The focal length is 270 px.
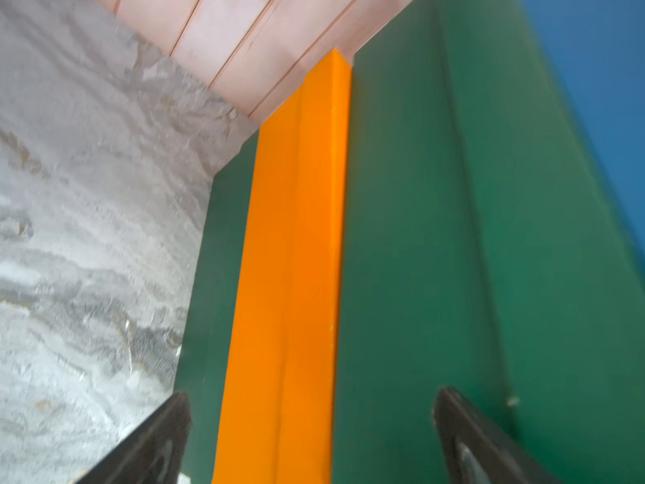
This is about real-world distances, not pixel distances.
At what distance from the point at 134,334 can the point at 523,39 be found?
1.220 ft

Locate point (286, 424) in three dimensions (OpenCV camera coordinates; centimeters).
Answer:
(-2.1, 10.0, 15.6)

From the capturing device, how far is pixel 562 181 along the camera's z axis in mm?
106

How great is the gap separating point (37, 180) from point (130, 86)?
0.528 feet

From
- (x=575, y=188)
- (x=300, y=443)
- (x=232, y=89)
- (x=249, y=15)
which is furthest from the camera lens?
(x=232, y=89)

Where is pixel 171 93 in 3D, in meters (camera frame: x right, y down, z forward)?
(-0.215, -0.196, 0.380)

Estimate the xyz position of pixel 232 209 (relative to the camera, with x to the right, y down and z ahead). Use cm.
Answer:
(-10.4, -3.5, 31.1)

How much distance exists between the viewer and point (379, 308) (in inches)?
5.66

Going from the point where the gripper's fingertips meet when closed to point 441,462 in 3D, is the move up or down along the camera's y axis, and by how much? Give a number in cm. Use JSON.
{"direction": "down", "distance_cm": 2.6}

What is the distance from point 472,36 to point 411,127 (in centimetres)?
5.3

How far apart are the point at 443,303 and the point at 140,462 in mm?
118

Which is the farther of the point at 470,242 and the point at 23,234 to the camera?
the point at 23,234

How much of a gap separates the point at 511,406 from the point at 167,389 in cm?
31.5

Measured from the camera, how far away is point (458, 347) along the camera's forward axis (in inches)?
4.42

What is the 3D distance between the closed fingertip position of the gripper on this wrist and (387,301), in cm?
6.5

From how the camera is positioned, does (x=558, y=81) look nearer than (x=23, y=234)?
Yes

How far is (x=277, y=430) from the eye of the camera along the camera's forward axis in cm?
16.0

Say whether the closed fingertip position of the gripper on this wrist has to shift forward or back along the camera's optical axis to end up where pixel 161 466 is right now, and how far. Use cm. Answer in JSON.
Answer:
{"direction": "back", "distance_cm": 1.8}

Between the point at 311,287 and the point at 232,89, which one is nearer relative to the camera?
the point at 311,287

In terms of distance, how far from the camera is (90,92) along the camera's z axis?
30.5cm

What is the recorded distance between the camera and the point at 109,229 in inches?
11.14

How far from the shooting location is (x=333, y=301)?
16.2 centimetres

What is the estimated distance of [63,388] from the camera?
227 mm

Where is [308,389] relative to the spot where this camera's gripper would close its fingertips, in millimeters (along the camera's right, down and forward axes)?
(-5, 27, 59)

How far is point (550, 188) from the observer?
10.8cm

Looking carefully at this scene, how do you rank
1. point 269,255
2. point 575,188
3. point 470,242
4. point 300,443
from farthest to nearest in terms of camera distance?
point 269,255 → point 300,443 → point 470,242 → point 575,188

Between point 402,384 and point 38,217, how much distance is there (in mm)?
335
